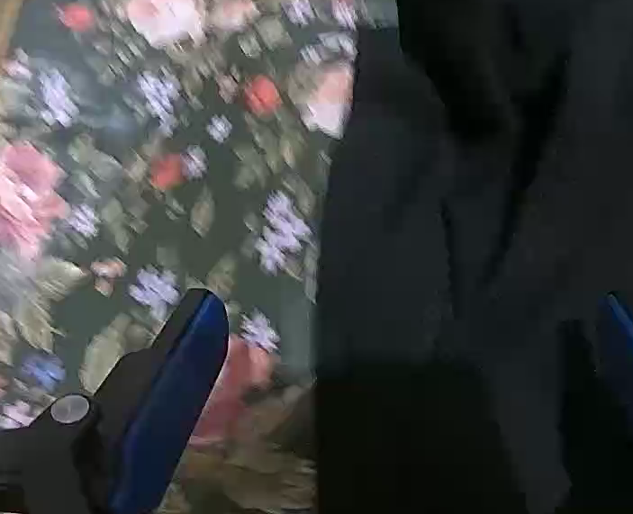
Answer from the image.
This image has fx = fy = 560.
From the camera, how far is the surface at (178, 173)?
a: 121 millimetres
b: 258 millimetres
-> b
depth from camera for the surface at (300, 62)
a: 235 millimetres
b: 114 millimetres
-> a
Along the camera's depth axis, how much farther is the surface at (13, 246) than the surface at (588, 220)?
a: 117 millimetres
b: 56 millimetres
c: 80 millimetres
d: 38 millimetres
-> a
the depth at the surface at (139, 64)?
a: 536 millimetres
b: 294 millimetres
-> b
